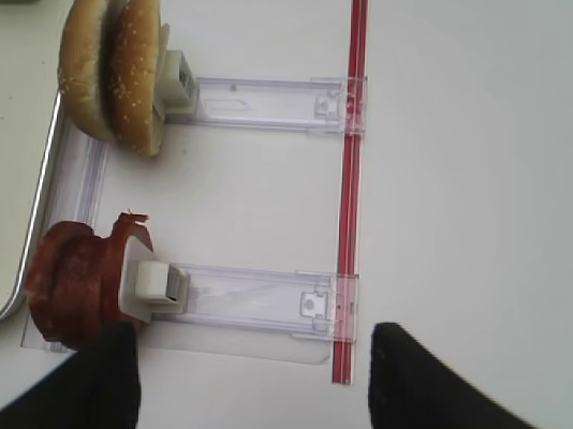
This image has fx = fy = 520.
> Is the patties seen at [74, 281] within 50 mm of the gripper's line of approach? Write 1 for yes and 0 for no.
0
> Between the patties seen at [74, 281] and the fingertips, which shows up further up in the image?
The patties seen at [74, 281] is further up in the image.
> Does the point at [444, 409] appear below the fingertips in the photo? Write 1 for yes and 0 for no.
1.
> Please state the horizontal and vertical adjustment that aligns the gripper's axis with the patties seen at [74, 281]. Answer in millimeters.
Move 89 mm left and 51 mm down.
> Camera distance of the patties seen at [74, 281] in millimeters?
Its depth is about 261 mm.
